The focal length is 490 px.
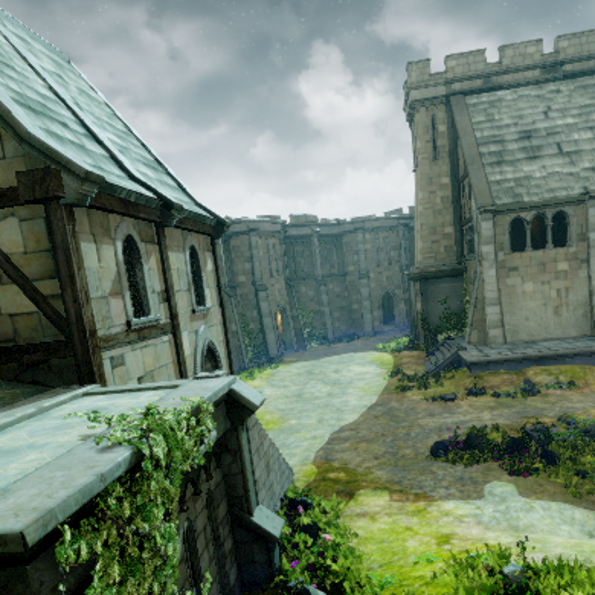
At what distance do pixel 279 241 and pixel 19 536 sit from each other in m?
37.3

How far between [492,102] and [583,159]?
6.54 metres

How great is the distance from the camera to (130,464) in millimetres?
4749

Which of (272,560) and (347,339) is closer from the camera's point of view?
(272,560)

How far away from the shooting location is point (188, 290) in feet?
47.9

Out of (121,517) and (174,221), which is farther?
(174,221)

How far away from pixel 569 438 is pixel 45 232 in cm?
1373

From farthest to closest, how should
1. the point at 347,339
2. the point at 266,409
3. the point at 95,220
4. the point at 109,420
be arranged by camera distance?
the point at 347,339 > the point at 266,409 > the point at 95,220 > the point at 109,420

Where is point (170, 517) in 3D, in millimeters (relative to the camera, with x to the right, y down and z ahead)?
(-1525, 2644, 5561)

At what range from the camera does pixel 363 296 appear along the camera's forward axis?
44.5m

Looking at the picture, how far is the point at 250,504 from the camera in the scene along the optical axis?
828 centimetres

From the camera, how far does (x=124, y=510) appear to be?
4421 mm

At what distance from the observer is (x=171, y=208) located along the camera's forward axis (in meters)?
12.7

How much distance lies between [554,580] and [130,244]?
10486 millimetres

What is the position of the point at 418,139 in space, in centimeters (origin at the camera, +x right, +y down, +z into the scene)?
(723, -912, 3042)

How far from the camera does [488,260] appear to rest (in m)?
24.1

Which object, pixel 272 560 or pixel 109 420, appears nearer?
pixel 109 420

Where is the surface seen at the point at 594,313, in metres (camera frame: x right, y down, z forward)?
(14.14, 0.85, 22.94)

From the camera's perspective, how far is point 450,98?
29.8 m

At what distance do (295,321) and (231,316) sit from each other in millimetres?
8404

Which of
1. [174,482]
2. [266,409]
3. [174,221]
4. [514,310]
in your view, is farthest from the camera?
[514,310]

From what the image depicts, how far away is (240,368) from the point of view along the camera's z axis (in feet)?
107

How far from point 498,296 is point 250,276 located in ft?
61.2
